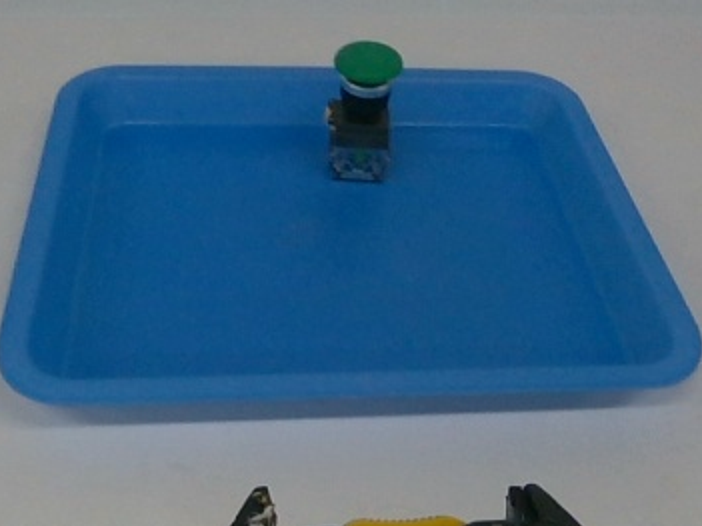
Q: Pick the nearer of the green button seen at (365, 107) and the blue box seen at (167, 373).
A: blue box
Q: Is the spot at (513, 327) nearer to the camera than the spot at (137, 471), or the other way round?
A: spot at (137, 471)
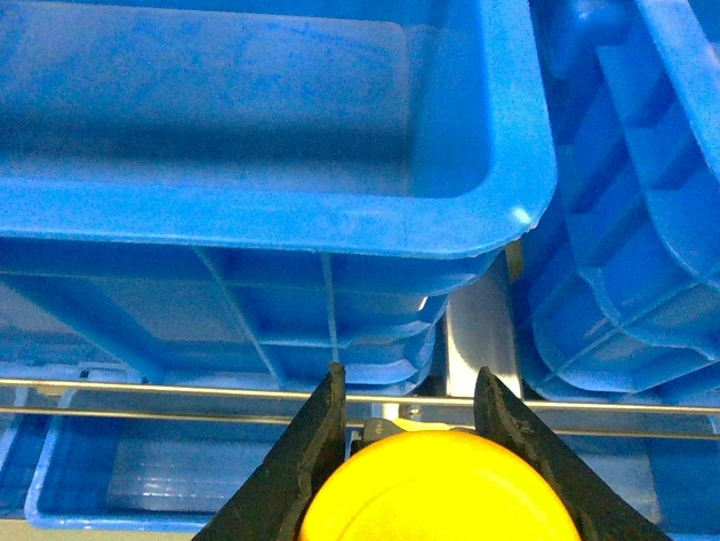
Q: Pick the nearer of the yellow button seen at (434, 494) and the shelf rail seen at (167, 391).
A: yellow button
Q: Is the spot at (62, 455) nearer to the camera than the spot at (284, 134), or the other way round?
A: spot at (284, 134)
